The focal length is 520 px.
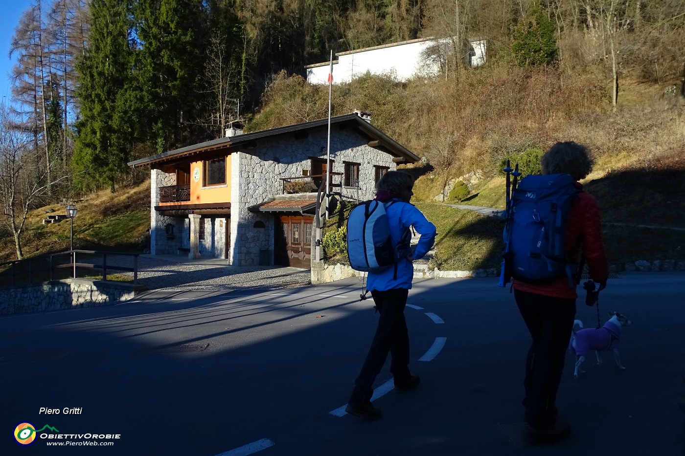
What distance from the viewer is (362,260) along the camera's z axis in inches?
150

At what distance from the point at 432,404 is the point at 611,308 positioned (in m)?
4.66

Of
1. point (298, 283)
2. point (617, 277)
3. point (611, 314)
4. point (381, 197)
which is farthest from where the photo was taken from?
point (298, 283)

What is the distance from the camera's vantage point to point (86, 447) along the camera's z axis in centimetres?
348

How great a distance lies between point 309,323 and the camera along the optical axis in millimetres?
7617

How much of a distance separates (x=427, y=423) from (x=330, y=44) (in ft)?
162

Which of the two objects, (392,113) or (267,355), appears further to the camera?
(392,113)

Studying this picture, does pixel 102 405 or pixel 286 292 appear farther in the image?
pixel 286 292

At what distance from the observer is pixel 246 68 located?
41875 millimetres

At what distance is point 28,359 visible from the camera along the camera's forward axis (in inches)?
231

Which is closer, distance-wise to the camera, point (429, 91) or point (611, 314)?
point (611, 314)

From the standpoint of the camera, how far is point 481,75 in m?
33.0

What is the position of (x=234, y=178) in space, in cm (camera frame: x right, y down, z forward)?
(-431, -199, 2073)

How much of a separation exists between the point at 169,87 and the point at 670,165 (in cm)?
3219

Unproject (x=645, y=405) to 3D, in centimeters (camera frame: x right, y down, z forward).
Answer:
(223, 131, 382)

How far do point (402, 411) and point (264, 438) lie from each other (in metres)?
1.05

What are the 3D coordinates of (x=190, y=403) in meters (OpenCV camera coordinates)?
(-1.24, 1.43, 4.23)

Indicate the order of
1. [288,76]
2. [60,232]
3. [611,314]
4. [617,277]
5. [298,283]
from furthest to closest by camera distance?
[288,76] > [60,232] > [298,283] > [617,277] > [611,314]

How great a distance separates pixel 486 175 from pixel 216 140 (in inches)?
550

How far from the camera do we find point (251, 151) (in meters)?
20.9

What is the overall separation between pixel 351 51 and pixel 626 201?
29446 millimetres

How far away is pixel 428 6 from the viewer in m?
42.5

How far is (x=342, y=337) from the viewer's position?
6.48m
